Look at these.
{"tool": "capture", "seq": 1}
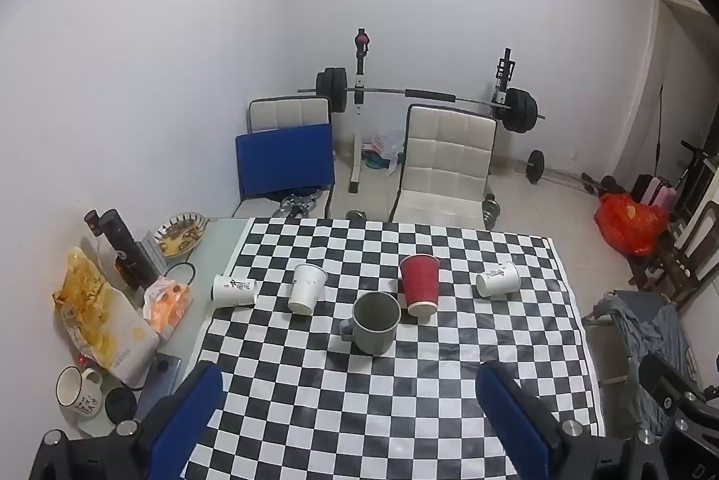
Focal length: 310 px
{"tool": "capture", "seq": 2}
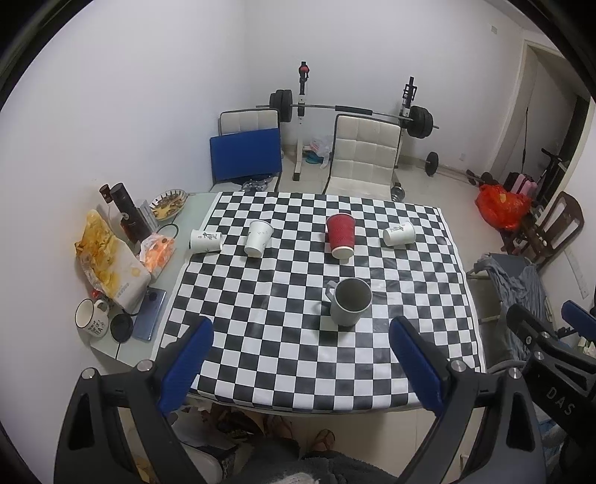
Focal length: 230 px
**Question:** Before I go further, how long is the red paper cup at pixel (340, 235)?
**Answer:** It's 125 mm long.

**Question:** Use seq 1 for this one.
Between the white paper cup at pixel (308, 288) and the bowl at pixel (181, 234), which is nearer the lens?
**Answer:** The nearer one is the white paper cup.

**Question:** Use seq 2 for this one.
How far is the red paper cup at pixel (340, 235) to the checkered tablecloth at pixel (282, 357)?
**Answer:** Around 328 mm.

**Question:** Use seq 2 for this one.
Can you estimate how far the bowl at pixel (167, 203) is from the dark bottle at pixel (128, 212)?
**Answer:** Estimated: 255 mm.

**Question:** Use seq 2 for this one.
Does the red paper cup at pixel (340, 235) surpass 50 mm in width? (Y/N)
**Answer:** Y

